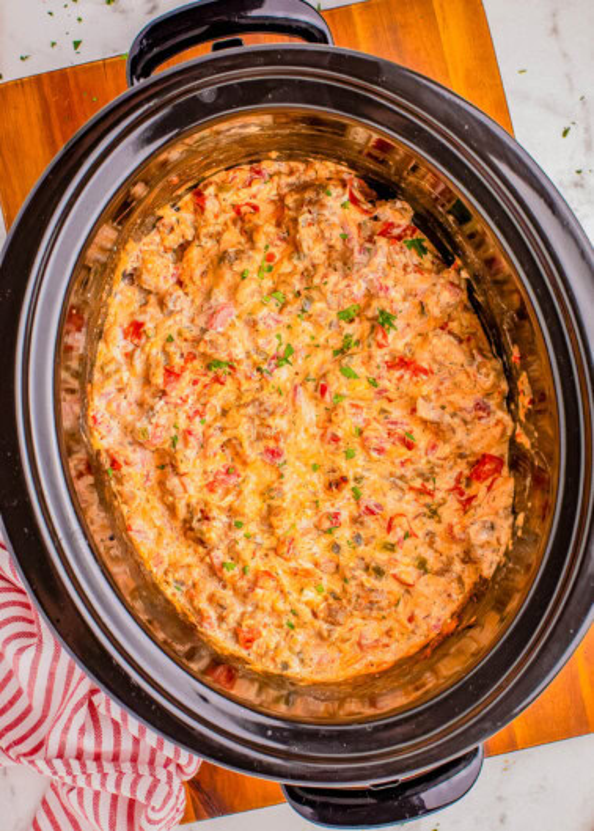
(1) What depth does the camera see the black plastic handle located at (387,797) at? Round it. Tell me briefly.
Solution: 57 centimetres, roughly.
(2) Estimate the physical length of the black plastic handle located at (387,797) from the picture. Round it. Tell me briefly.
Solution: Maybe 9 centimetres.
